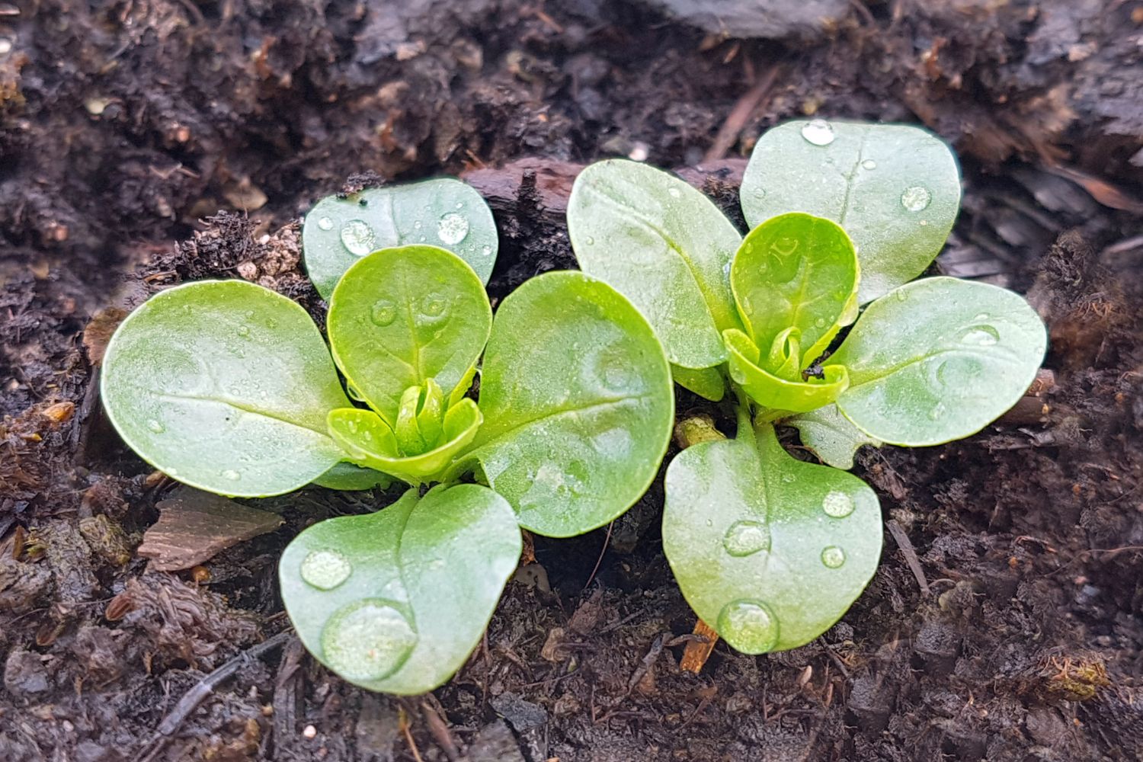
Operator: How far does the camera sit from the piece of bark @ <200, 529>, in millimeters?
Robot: Around 105 mm
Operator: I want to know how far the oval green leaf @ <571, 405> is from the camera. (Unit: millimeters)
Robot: Around 97 mm
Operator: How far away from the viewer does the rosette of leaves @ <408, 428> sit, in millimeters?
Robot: Around 102 mm
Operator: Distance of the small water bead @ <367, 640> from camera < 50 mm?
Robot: No
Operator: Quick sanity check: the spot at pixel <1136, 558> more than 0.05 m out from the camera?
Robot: Yes
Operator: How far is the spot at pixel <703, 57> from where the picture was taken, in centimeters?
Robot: Around 15.1 cm
